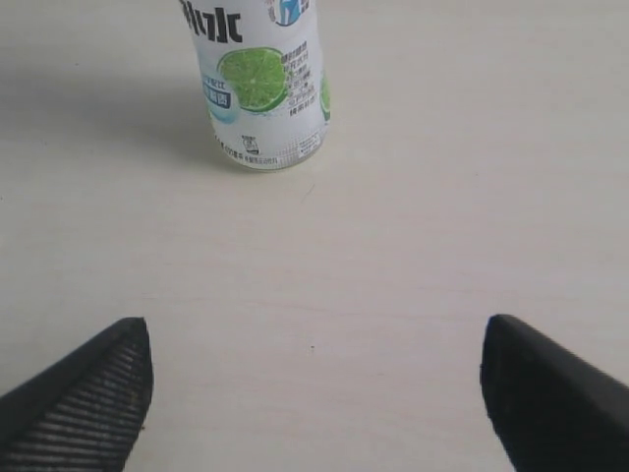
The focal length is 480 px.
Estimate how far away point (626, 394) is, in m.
0.075
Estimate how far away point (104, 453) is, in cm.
8.6
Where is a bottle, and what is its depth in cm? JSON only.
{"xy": [258, 46], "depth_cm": 21.2}
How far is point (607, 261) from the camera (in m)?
0.246
